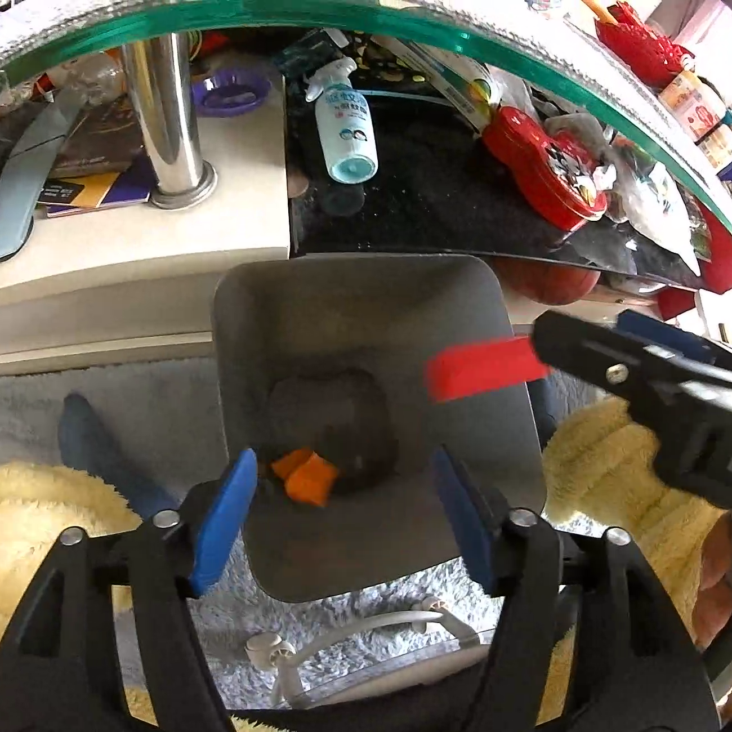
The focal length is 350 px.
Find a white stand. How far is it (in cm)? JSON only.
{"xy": [362, 625], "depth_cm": 29.9}
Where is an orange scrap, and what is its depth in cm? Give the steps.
Position in the image: (302, 478)
Edge pixels: (274, 460), (332, 490)
Span in the image = sqrt((332 - 274)**2 + (490 - 460)**2) = 65 px
Physical span ~ 3.4 cm
Distance = focal length * physical span / span in the image = 350 * 3.4 / 65 = 18.3 cm
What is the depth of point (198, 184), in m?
0.20
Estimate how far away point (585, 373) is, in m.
0.09
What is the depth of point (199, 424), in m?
0.37
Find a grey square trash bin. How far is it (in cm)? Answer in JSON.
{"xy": [504, 427], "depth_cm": 20.6}
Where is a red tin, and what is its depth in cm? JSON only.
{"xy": [543, 164], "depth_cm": 25.5}
